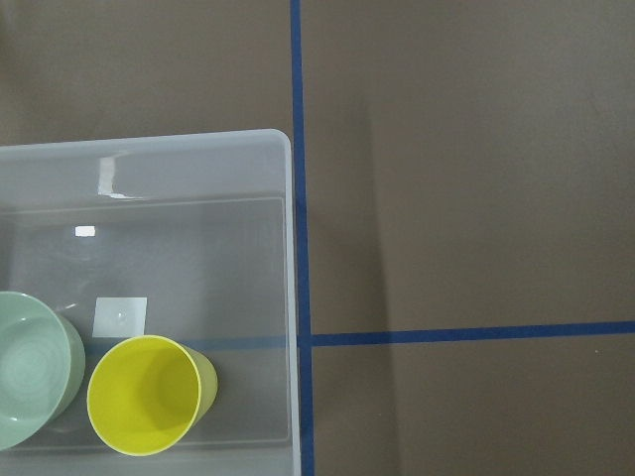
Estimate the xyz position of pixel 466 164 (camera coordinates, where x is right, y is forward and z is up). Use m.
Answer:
(0.137, 0.425, 0.071)

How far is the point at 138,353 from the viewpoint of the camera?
0.351m

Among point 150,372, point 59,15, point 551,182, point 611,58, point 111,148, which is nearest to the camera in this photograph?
point 111,148

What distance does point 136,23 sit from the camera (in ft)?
1.561

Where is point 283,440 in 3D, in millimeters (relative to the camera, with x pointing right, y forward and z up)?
(-28, 372, -161)

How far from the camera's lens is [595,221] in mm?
408

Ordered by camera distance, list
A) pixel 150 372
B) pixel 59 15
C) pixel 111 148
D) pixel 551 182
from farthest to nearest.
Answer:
pixel 59 15, pixel 551 182, pixel 150 372, pixel 111 148

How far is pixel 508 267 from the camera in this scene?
0.401 m

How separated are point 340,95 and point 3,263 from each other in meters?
0.348

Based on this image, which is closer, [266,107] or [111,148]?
[111,148]

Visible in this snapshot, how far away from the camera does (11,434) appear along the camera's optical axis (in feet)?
1.243

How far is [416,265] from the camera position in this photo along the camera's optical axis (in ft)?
1.325

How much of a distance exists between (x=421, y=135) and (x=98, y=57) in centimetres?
33.3

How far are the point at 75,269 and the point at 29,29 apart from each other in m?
0.269

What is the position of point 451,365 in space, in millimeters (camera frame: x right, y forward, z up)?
(111, 382, -103)

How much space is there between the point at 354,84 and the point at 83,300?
12.60 inches

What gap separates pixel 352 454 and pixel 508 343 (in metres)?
0.157

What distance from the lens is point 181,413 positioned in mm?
376

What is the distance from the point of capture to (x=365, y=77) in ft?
1.480

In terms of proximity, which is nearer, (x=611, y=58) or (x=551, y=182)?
(x=551, y=182)

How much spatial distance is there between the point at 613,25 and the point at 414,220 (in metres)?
0.290

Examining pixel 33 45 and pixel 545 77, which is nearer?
pixel 545 77

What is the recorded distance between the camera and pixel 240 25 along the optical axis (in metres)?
0.471
